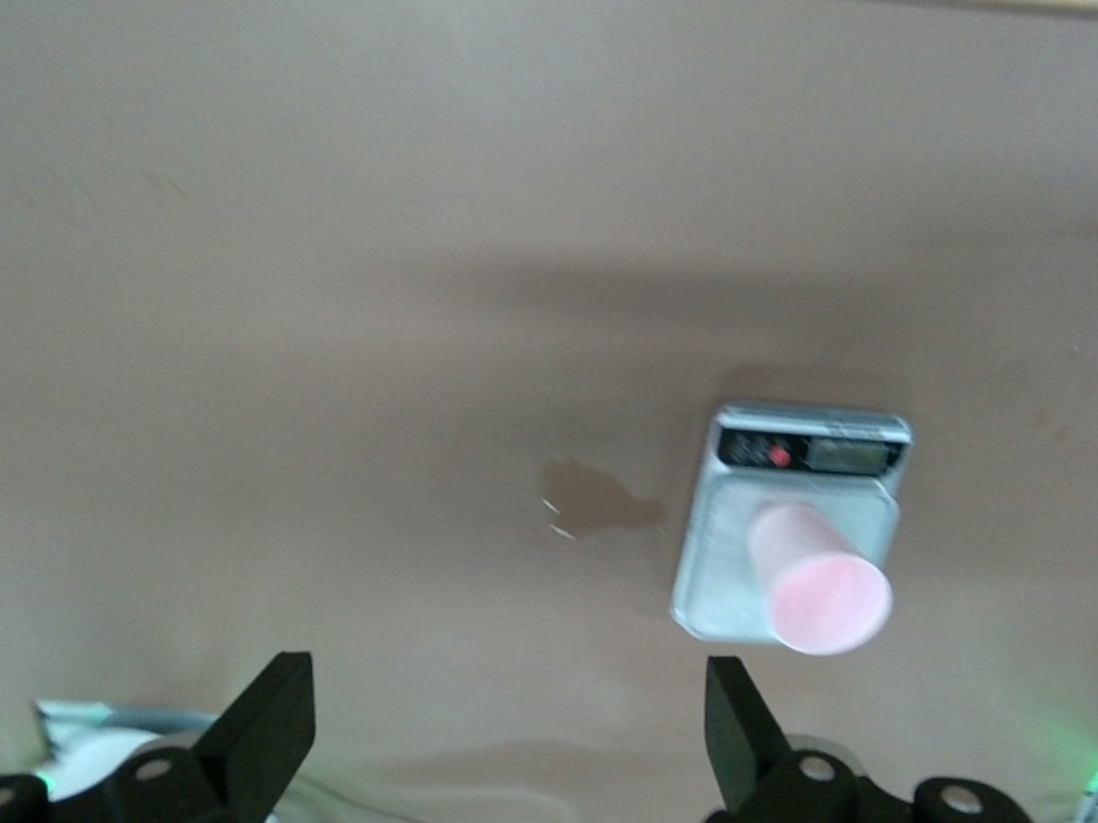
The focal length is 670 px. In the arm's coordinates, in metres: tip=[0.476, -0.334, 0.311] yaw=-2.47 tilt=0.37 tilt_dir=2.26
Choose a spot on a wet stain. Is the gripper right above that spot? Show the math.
Wet stain: at (589, 501)
Spot straight below the gripper: (532, 300)
Error right in the image ≈ 0.038 m
Error up in the image ≈ -0.159 m
Image right, in the arm's axes = (cos(yaw), sin(yaw)) = (cos(-2.47), sin(-2.47)) = (-0.783, -0.622)
Image up, in the arm's axes = (-sin(yaw), cos(yaw)) = (0.622, -0.783)
Move = error right × image right + error up × image up = 0.038 × (-0.783, -0.622) + (-0.159) × (0.622, -0.783) = (-0.129, 0.101) m
Goal = tip + move = (0.476, -0.334) + (-0.129, 0.101) = (0.347, -0.233) m
Distance to move = √((-0.129)² + 0.101²) = 0.164 m
Lined up (within 0.02 m)? 0.164 ≥ 0.02, so no
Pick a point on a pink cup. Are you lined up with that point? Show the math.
Pink cup: at (829, 599)
Spot straight below the gripper: (532, 300)
Error right in the image ≈ 0.184 m
Error up in the image ≈ -0.163 m
Image right, in the arm's axes = (cos(yaw), sin(yaw)) = (cos(-2.47), sin(-2.47)) = (-0.783, -0.622)
Image up, in the arm's axes = (-sin(yaw), cos(yaw)) = (0.622, -0.783)
Move = error right × image right + error up × image up = 0.184 × (-0.783, -0.622) + (-0.163) × (0.622, -0.783) = (-0.245, 0.013) m
Goal = tip + move = (0.476, -0.334) + (-0.245, 0.013) = (0.231, -0.321) m
Distance to move = √((-0.245)² + 0.013²) = 0.245 m
Lined up (within 0.02 m)? 0.245 ≥ 0.02, so no
